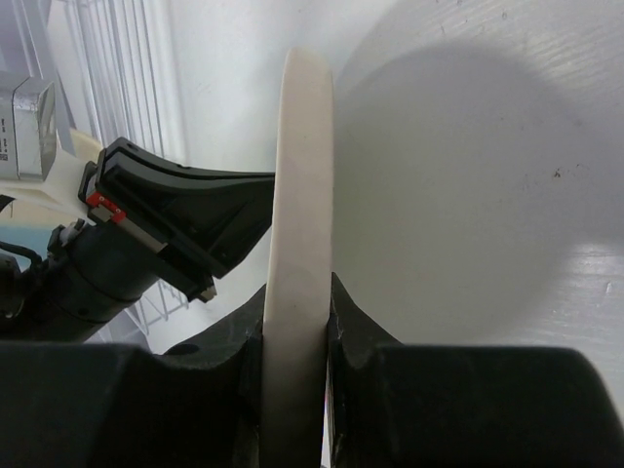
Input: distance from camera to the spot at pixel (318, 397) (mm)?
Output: 87
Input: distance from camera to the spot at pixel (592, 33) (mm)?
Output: 138
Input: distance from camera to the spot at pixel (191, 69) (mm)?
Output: 359
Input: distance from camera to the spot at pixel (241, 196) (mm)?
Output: 233
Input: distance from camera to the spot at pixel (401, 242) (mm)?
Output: 230
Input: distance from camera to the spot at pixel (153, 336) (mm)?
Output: 761
